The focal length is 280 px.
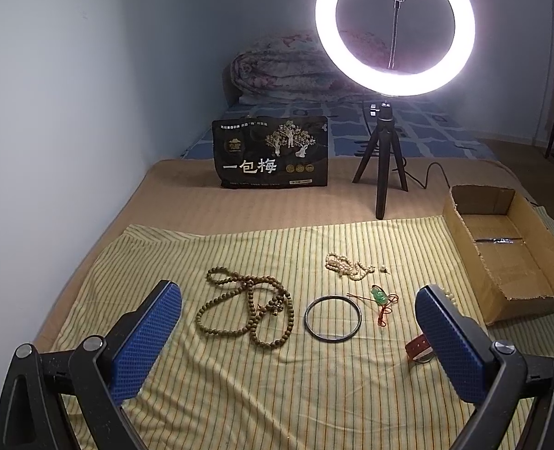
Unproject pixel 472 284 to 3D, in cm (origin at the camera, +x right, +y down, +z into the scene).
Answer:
(27.7, 9.1, 32.8)

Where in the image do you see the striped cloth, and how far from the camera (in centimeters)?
(249, 397), 26.5 centimeters

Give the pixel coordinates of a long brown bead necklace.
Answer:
[249, 310]

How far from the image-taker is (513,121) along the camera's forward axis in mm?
1415

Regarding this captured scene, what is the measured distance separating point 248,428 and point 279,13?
161.3 centimetres

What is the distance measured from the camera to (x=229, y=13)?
3.448 ft

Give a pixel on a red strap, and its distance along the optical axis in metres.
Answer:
[419,346], 0.265 metres

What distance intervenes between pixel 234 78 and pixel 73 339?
44.71 inches

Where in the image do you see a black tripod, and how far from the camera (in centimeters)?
(379, 162), 47.4 centimeters

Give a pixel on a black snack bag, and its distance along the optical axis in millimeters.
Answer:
(272, 153), 559 millimeters

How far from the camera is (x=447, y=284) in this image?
1.138 ft

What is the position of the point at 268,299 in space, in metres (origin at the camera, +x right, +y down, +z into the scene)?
(-0.013, 0.100, 0.374)

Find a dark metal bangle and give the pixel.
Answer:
(332, 319)

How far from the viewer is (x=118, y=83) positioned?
0.508 meters

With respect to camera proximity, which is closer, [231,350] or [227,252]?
[231,350]

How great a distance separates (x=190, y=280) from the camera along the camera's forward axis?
0.405 m

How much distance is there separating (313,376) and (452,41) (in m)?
0.495

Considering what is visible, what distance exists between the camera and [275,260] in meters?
0.428

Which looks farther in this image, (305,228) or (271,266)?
(305,228)

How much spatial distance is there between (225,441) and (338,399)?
13.0 cm

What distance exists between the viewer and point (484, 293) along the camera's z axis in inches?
11.39

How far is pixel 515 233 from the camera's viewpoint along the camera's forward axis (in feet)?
1.271

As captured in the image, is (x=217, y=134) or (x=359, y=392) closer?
(x=359, y=392)
